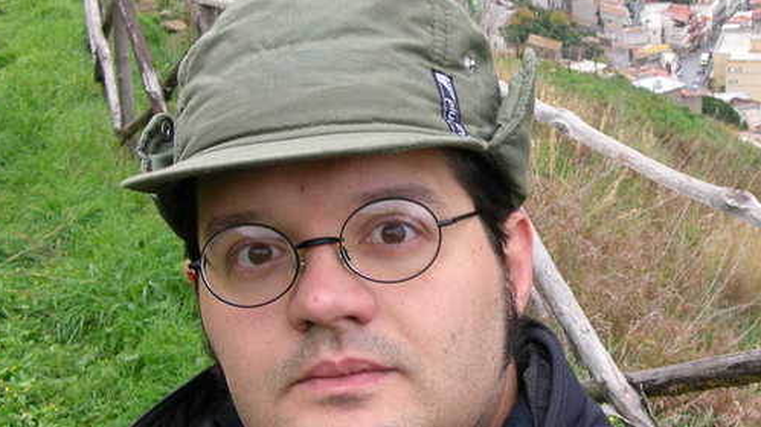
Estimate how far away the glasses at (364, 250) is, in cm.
63.4
